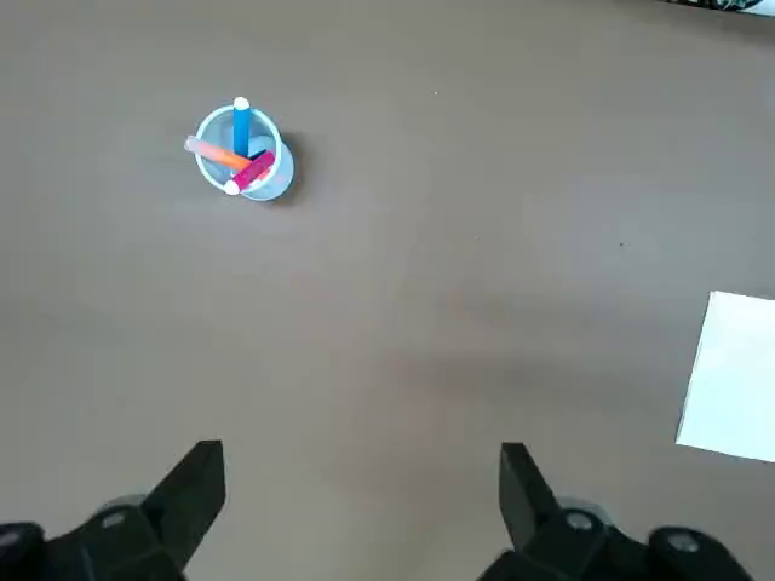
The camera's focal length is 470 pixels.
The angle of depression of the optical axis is 84 deg.
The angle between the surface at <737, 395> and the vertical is 90 deg.
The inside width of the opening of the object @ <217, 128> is 8 centimetres.
